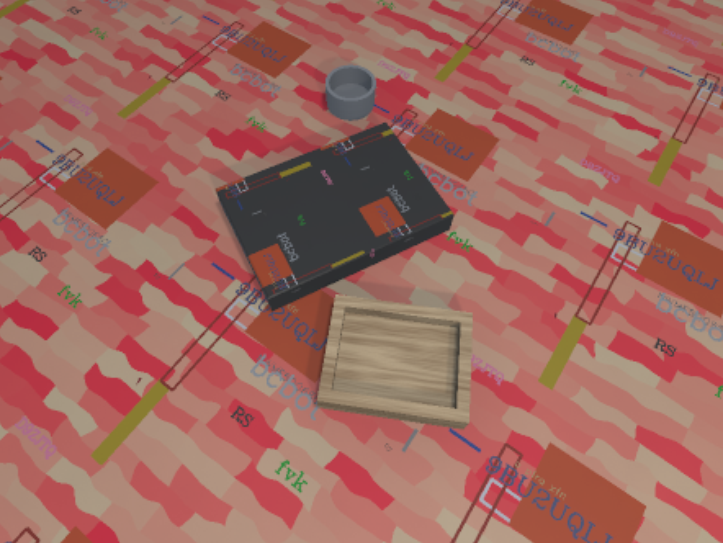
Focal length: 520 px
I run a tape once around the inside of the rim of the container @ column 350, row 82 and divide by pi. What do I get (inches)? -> 1.1 inches
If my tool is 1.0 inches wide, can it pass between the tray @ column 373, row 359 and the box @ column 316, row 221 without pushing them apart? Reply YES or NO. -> NO
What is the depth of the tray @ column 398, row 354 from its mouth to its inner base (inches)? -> 0.3 inches
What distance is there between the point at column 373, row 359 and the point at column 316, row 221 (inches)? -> 3.3 inches
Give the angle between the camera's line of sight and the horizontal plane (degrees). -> 63 deg
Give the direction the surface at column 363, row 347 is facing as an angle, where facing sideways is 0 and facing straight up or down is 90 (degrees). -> 90 deg
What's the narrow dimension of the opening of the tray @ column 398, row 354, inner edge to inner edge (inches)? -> 1.7 inches
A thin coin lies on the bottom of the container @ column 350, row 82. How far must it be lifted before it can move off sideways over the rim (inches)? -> 0.5 inches
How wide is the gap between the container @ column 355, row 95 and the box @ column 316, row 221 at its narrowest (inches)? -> 0.9 inches
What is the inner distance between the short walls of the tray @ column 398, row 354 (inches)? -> 2.4 inches
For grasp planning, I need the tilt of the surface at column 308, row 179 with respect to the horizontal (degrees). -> 0 deg
